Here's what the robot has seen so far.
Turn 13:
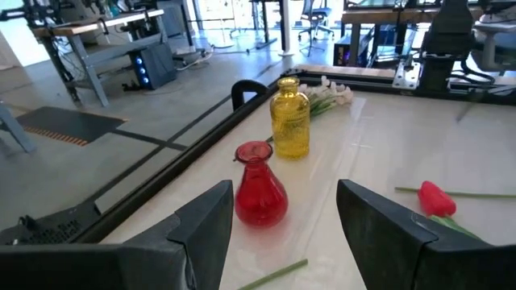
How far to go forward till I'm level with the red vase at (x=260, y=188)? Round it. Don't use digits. seventeen centimetres
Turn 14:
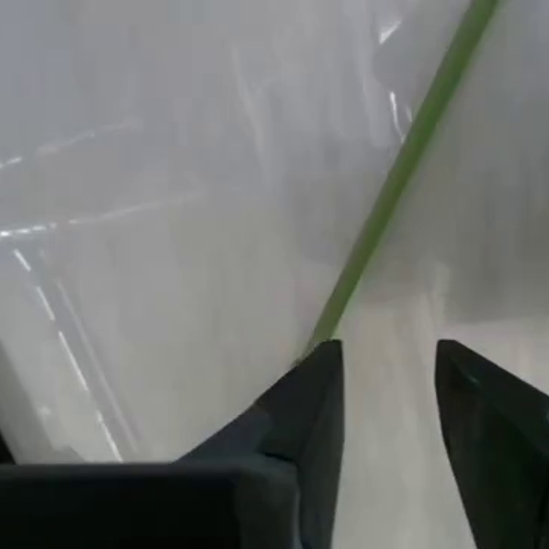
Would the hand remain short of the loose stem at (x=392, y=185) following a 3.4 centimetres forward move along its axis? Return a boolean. false
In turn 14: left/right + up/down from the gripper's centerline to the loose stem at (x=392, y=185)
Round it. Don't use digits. zero centimetres to the right, four centimetres up
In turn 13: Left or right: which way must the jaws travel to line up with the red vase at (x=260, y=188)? left
